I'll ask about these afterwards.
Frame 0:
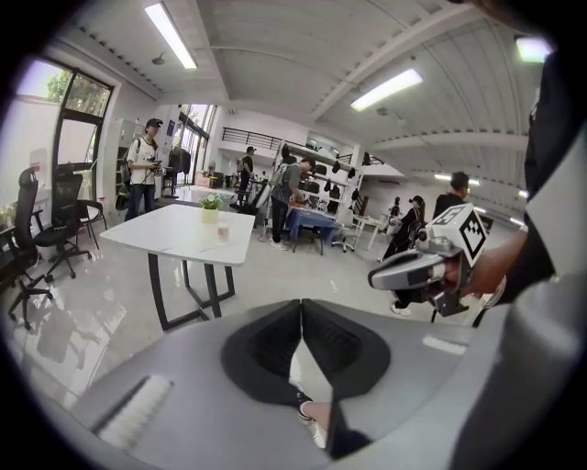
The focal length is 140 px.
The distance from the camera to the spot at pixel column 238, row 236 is 0.67 m.
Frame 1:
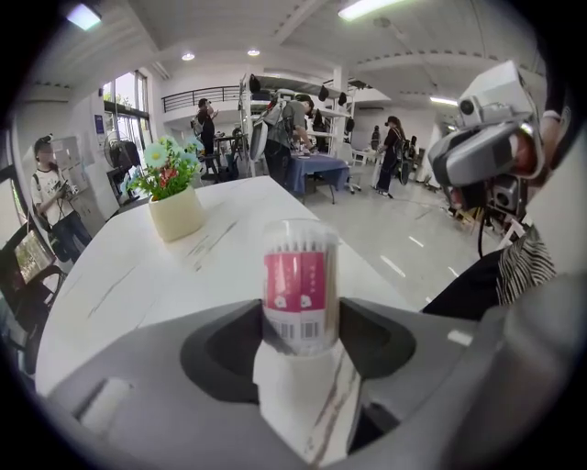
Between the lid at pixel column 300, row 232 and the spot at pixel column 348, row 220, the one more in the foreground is the lid at pixel column 300, row 232.
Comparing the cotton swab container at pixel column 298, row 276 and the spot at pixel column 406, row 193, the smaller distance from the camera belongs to the cotton swab container at pixel column 298, row 276.
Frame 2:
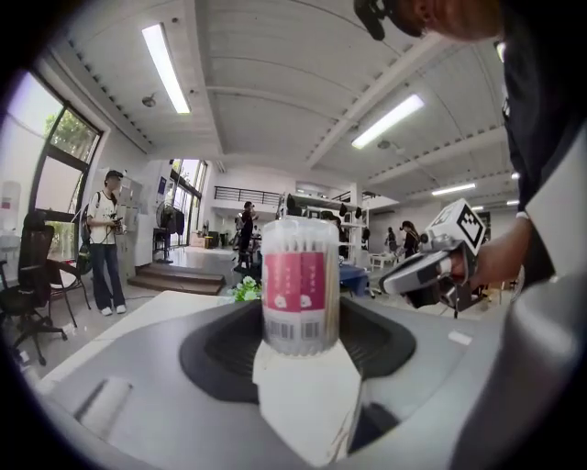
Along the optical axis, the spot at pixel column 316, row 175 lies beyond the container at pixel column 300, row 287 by 3.21 m.
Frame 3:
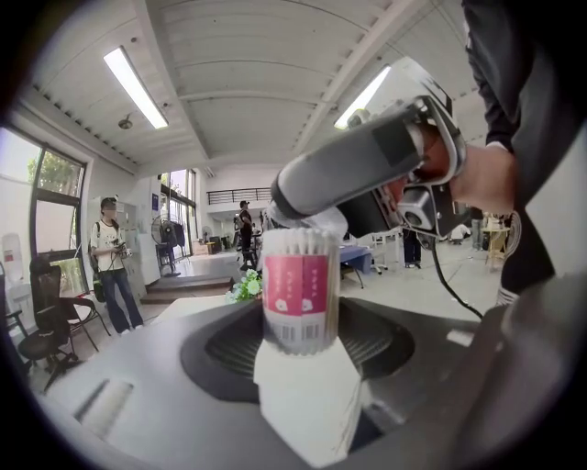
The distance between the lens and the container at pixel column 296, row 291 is 0.08 m.
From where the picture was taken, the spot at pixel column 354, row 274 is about 2.65 m away.
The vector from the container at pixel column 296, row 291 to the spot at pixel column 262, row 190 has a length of 7.78 m.
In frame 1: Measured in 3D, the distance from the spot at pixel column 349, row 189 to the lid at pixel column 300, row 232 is 2.85 m.
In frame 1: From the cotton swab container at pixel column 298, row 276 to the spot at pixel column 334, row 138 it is 3.55 m.
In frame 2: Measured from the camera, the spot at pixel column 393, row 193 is 4.06 m away.
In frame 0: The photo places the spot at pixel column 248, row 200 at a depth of 3.28 m.
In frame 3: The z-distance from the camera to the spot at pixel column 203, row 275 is 2.64 m.
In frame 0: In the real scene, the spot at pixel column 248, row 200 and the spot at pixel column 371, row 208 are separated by 5.92 m, point to point.
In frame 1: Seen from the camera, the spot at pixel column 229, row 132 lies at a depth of 5.13 m.
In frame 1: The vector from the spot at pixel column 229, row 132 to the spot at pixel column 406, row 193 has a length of 7.23 m.
